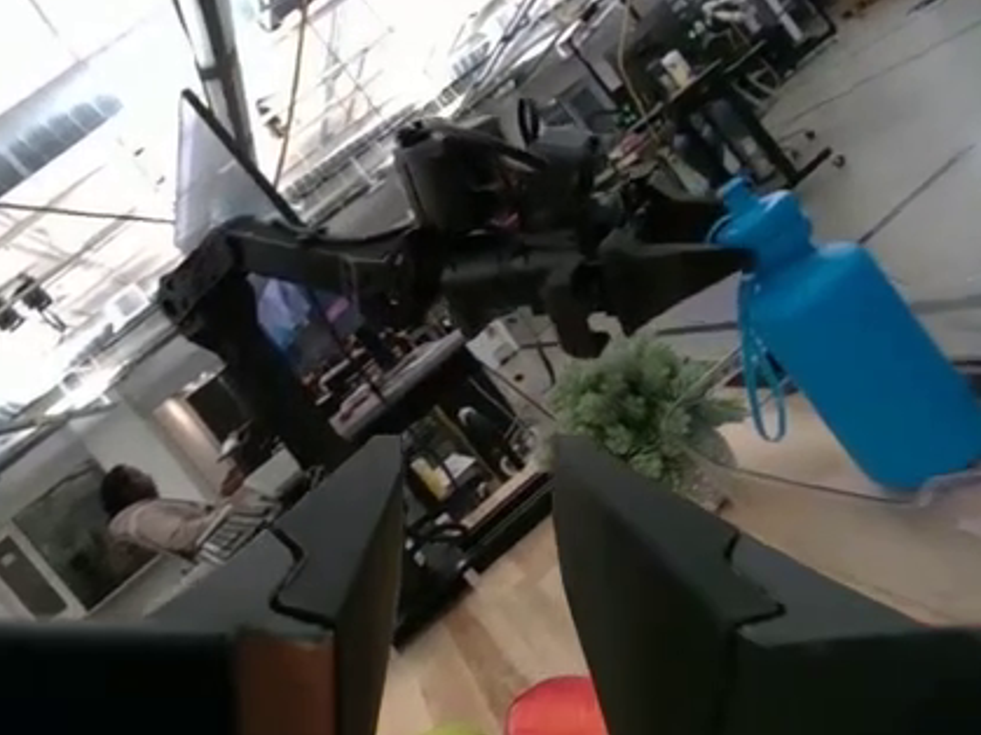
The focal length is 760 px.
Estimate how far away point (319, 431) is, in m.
0.739
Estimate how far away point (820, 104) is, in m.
5.145
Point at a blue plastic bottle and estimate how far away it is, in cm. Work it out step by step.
Position in the image: (822, 310)
Edge pixels: (722, 192), (956, 469)
Span in the image = √((956 - 722)² + (469 - 192)²) = 363 px
True span ≈ 20.0 cm
Depth = focal length · true span / span in the image = 760 · 20.0 / 363 = 41.9 cm
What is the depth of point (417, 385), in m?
1.312
